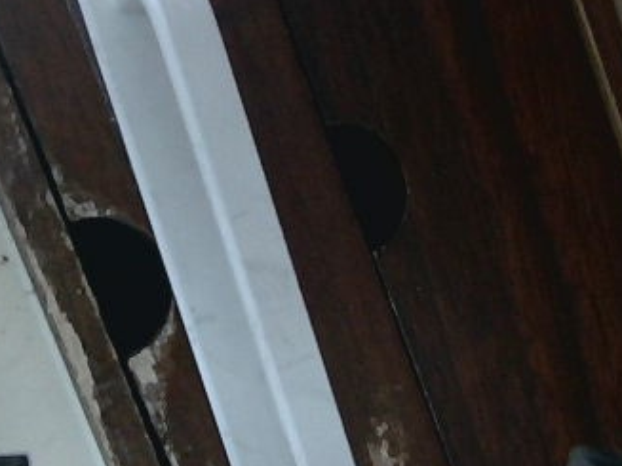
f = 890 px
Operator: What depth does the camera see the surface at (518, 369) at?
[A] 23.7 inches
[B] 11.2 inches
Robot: B
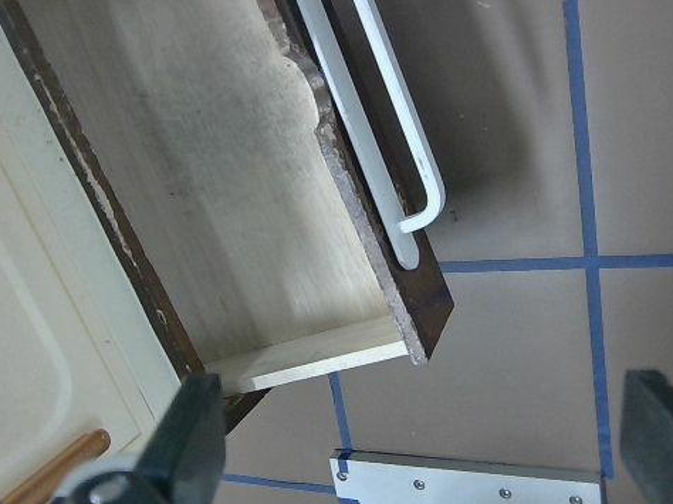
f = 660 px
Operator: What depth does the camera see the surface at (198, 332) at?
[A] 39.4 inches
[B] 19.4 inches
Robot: B
